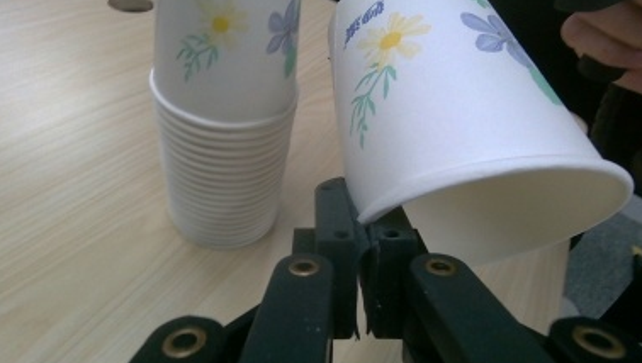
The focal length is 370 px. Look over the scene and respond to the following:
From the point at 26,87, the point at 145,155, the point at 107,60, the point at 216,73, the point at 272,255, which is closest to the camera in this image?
the point at 216,73

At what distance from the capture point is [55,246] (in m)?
0.212

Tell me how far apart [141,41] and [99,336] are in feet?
1.002

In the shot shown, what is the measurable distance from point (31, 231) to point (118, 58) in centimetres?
20.1

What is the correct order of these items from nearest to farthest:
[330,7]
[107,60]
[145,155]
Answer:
[145,155], [107,60], [330,7]

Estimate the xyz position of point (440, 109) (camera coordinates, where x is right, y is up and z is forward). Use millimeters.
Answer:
(26, 16, 82)

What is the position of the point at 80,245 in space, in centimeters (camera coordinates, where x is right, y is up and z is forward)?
(-14.3, -3.8, 21.6)

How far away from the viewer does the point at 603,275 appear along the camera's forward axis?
1.184 metres

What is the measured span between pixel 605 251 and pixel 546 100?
4.958 ft

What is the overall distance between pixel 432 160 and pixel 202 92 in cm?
10.9

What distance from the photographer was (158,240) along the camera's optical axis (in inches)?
9.02

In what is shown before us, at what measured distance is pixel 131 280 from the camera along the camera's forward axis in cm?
20.8

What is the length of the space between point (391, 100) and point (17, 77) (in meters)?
0.351

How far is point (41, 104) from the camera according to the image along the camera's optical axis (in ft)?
0.945

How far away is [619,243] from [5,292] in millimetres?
1657

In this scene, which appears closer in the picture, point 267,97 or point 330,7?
point 267,97

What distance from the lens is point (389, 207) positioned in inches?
3.35

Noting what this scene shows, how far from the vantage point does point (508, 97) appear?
8.1 cm

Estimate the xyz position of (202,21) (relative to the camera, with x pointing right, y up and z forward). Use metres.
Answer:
(-0.044, 0.060, 0.136)

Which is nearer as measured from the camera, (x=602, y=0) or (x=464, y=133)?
(x=464, y=133)

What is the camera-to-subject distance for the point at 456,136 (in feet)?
0.258

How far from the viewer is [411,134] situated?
0.084 metres
